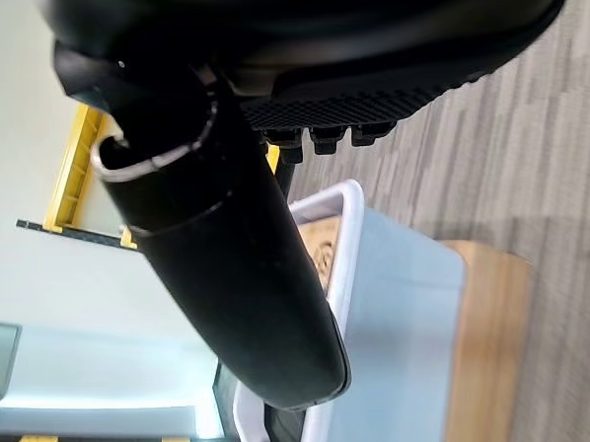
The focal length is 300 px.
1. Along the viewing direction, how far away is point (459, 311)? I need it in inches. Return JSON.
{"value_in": 21.0}
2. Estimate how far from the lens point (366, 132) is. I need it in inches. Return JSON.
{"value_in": 4.8}
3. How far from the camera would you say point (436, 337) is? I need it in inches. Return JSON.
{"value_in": 19.8}
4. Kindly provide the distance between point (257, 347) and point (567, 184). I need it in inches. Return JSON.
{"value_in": 31.6}
